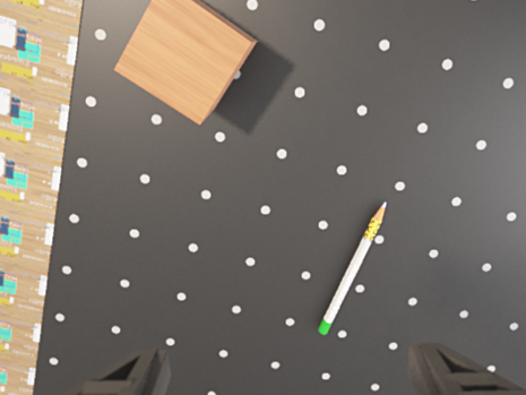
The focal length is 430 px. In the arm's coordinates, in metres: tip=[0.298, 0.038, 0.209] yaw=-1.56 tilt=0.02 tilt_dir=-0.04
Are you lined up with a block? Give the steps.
Block: pixel (184, 52)
Going straight down, the gripper lands at: (284, 118)
Gap right in the picture: about -0.060 m
Gap up in the picture: about 0.054 m
Picture right, in the arm's axes = (cos(yaw), sin(yaw)) = (cos(-1.56), sin(-1.56)) = (0.011, -1.000)
Picture up, in the arm's axes = (-sin(yaw), cos(yaw)) = (1.000, 0.011)
Move = gap right * picture right + gap up * picture up = -0.060 * (0.011, -1.000) + 0.054 * (1.000, 0.011) = (0.053, 0.061) m
Target = tip + move = (0.298, 0.038) + (0.053, 0.061) = (0.351, 0.099) m
Distance to move = sqrt(0.053^2 + 0.061^2) = 0.081 m
Lined up (within 0.02 m)? 0.081 >= 0.02, so no
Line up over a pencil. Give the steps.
Pencil: pixel (352, 271)
Going straight down, the gripper lands at: (284, 118)
Gap right in the picture: about 0.057 m
Gap up in the picture: about -0.132 m
Picture right, in the arm's axes = (cos(yaw), sin(yaw)) = (cos(-1.56), sin(-1.56)) = (0.011, -1.000)
Picture up, in the arm's axes = (-sin(yaw), cos(yaw)) = (1.000, 0.011)
Move = gap right * picture right + gap up * picture up = 0.057 * (0.011, -1.000) + (-0.132) * (1.000, 0.011) = (-0.131, -0.058) m
Target = tip + move = (0.298, 0.038) + (-0.131, -0.058) = (0.167, -0.020) m
Distance to move = sqrt((-0.131)^2 + (-0.058)^2) = 0.143 m
Lined up already (within 0.02 m)? 0.143 >= 0.02, so no
